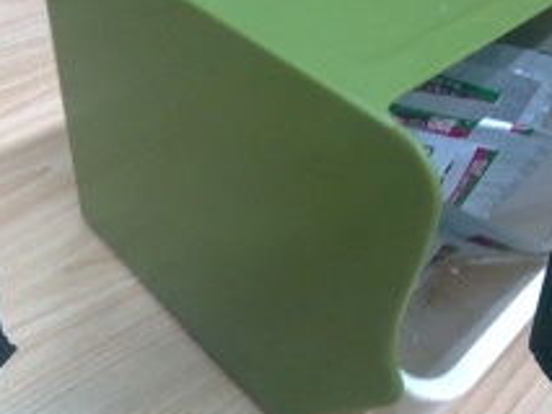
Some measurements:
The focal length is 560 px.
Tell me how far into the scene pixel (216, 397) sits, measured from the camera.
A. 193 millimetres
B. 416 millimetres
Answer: A
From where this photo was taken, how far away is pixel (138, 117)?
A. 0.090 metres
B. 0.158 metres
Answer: B
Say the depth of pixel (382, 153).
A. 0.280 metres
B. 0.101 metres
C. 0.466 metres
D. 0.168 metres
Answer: B
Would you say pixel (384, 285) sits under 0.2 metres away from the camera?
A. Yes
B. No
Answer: A
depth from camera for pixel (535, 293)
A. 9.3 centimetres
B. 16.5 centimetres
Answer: B
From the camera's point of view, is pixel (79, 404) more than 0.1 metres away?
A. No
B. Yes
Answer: B
